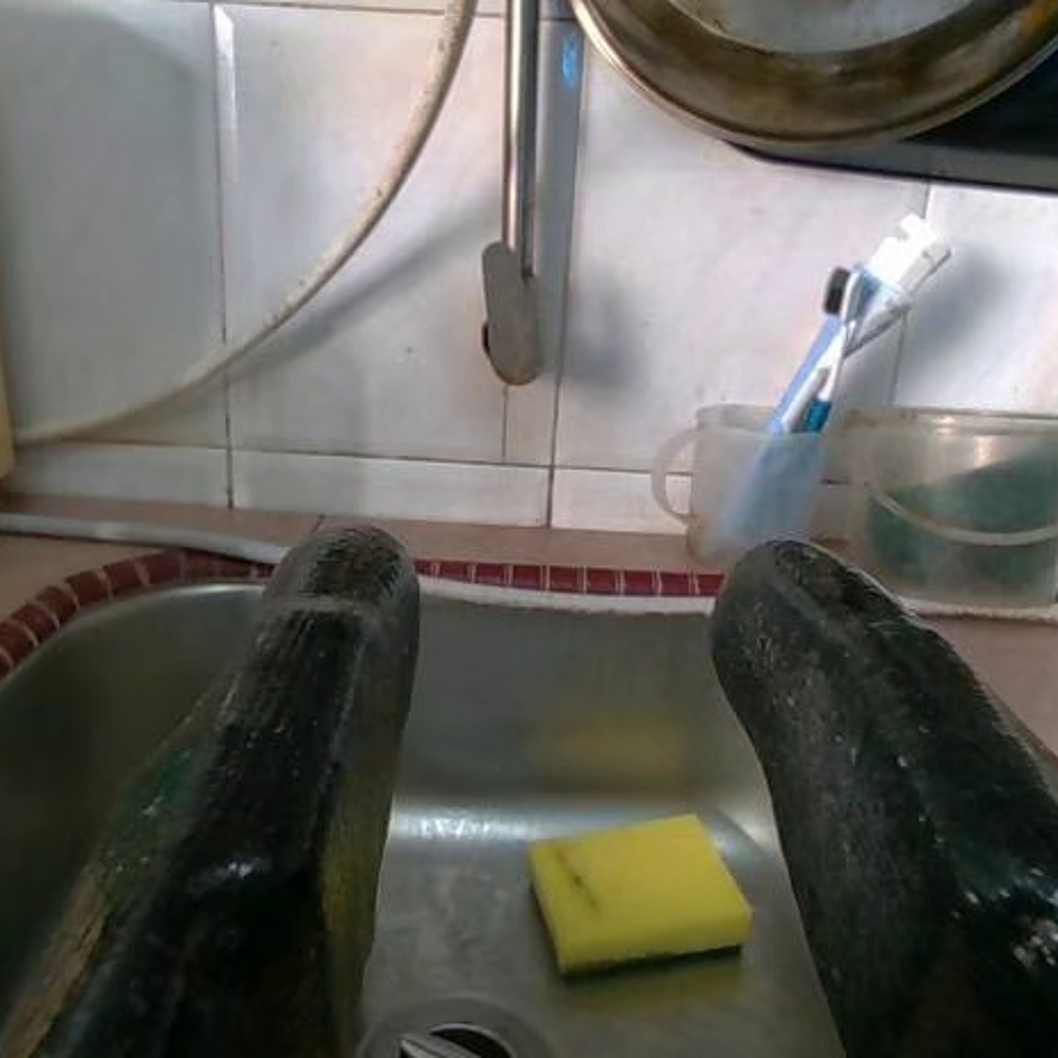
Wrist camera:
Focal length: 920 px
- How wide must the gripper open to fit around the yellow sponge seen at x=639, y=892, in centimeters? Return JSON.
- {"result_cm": 6.8}
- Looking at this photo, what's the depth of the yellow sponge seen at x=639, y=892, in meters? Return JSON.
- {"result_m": 0.443}
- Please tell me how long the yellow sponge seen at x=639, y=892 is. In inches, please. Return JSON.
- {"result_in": 3.8}
